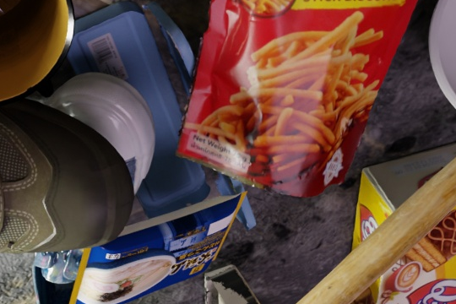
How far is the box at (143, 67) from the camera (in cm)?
56.8
